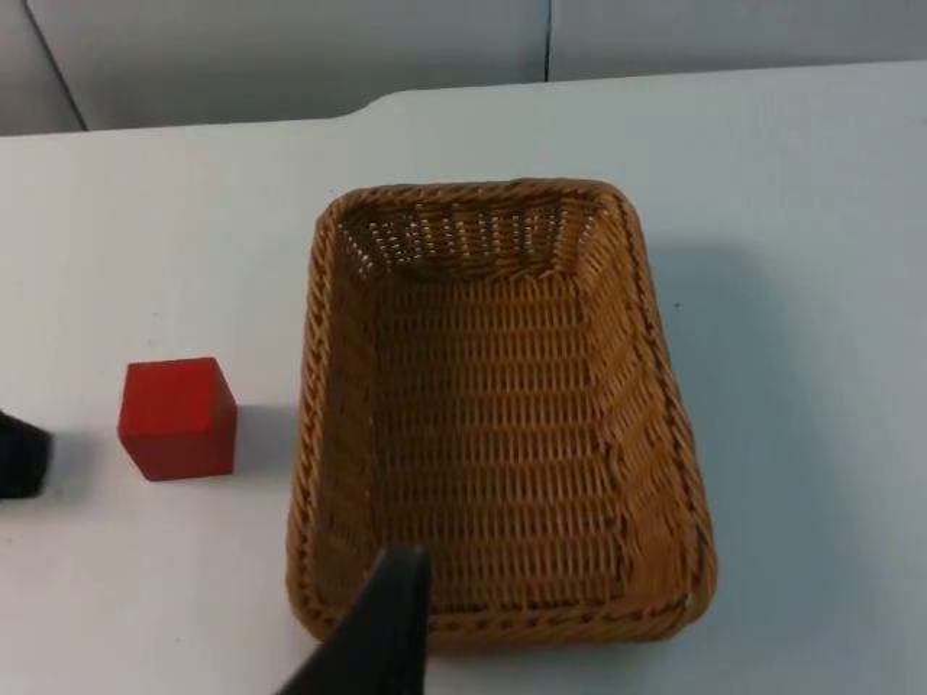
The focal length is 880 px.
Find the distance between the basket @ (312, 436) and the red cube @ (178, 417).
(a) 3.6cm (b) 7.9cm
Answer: (b) 7.9cm
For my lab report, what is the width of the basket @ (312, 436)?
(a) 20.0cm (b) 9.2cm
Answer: (a) 20.0cm
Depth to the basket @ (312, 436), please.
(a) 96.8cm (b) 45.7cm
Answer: (b) 45.7cm
